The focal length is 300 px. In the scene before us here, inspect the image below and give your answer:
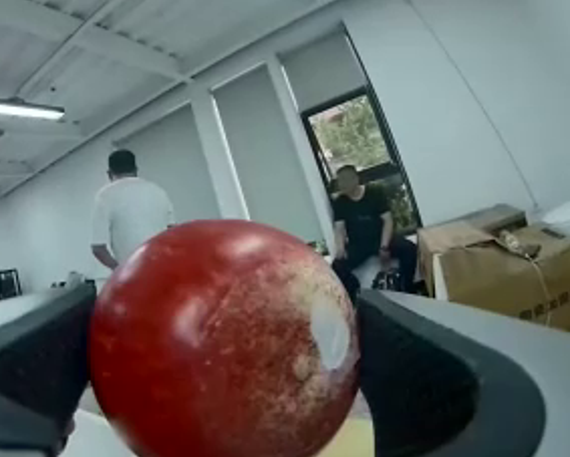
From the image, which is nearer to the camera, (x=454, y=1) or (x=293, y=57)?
(x=454, y=1)

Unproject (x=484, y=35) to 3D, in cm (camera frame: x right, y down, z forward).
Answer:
(180.1, -149.9, 208.5)

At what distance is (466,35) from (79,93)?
4.01 metres

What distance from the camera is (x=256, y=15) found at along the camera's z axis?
2.42 meters

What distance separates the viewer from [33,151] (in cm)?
371.7

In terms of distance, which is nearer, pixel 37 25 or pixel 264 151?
pixel 37 25

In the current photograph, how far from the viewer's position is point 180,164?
11.291 feet

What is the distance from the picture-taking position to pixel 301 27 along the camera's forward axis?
264.4cm

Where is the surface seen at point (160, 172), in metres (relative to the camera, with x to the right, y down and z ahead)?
(-1.574, -0.672, 3.568)

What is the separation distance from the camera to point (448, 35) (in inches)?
87.06

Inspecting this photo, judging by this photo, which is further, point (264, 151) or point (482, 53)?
point (264, 151)

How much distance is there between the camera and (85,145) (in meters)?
3.84

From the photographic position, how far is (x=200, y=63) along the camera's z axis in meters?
2.75

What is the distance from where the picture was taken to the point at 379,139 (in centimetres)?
281.4

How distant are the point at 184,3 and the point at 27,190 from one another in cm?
510.6

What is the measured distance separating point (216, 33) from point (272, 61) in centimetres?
66.5

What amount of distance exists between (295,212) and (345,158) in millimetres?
745

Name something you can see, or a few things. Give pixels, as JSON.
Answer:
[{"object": "apple", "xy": [224, 349]}]
